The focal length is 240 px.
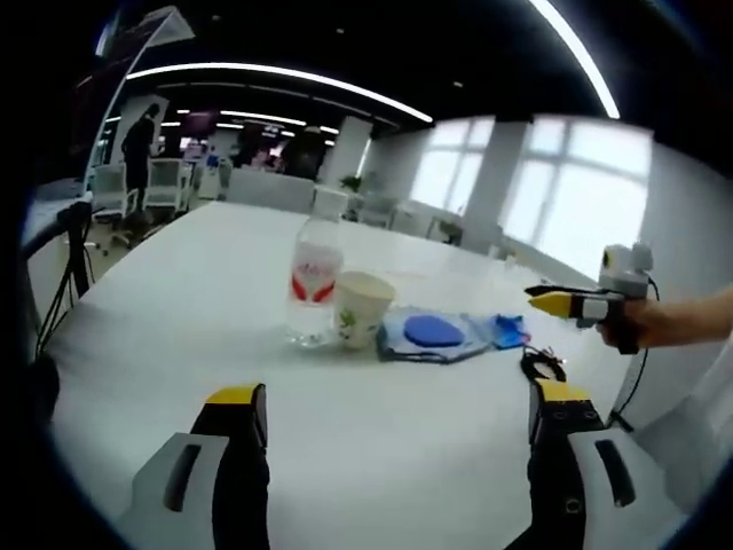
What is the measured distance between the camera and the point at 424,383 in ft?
0.901

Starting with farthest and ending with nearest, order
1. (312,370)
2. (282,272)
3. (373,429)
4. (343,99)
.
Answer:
(343,99) > (282,272) > (312,370) > (373,429)

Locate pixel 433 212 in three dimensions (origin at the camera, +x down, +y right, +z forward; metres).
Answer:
(-1.167, 0.693, 3.897)

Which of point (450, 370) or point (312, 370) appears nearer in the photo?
point (312, 370)

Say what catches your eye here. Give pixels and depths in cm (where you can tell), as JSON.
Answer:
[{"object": "blue disc", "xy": [433, 332], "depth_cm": 37.2}, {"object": "clear water bottle", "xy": [314, 281]}, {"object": "paper cup", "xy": [362, 307], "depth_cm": 27.0}, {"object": "small blue packet", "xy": [510, 330], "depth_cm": 46.4}, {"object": "black cable", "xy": [543, 364]}, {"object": "white table", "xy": [173, 311]}]

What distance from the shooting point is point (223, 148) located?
3.694 metres

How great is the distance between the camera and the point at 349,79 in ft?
9.830

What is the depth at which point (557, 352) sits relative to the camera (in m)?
0.460

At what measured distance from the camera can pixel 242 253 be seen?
44.5cm

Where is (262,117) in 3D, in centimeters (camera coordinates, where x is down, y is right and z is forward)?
(-369.1, -288.4, 393.1)

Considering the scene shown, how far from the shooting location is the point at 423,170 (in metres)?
4.276

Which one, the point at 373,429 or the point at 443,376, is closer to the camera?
the point at 373,429

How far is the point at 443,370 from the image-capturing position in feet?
1.008

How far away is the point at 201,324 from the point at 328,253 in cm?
18.8

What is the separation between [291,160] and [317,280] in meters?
2.533

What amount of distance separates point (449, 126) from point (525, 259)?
2930 mm

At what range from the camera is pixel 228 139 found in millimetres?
3646

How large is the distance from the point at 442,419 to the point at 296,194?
1163 millimetres
